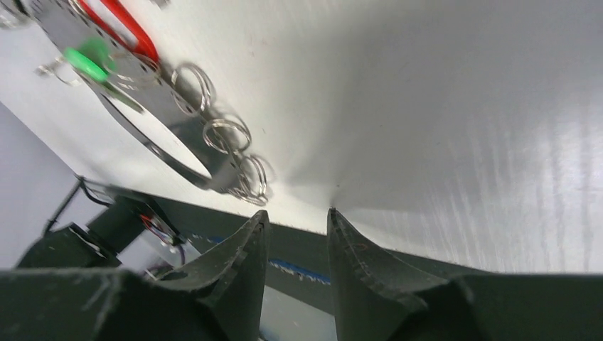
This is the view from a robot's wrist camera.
Looking at this photo, would you say the spot at column 530, row 317 is nearer to the camera than the spot at column 69, row 153?
1. No 2. Yes
Answer: 2
Along the camera's viewing axis, how much farther is the spot at column 216, row 148 than the spot at column 213, row 275?
1. 104 mm 2. 55 mm
Answer: 1
In this picture, how far from the camera is the spot at column 474, row 41?
1. 68 mm 2. 19 mm 3. 35 mm 4. 10 mm
Answer: 1
depth of the spot at column 142, row 205
1. 203 mm 2. 435 mm
Answer: 2
What is the depth value of the spot at column 517, row 190?
1. 145 mm 2. 87 mm 3. 242 mm
Answer: 2
The spot at column 69, row 153 and the spot at column 517, row 190: distance?
1. 630 mm 2. 1271 mm
Answer: 1
